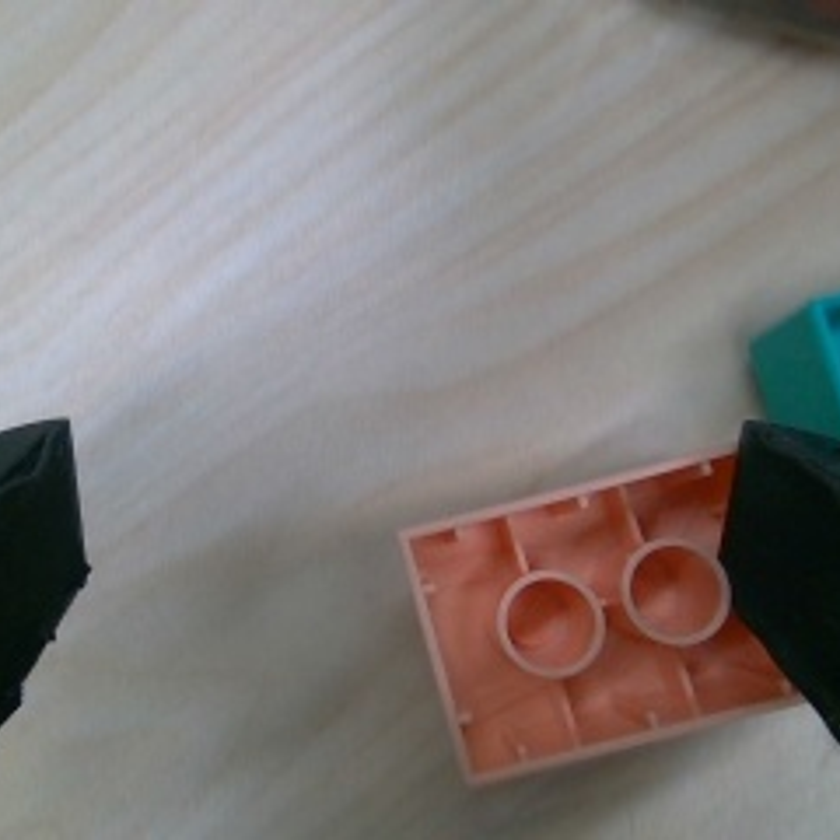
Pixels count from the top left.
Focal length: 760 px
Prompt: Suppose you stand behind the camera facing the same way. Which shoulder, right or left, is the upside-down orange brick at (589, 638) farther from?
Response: left

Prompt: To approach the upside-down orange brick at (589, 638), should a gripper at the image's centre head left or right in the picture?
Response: right

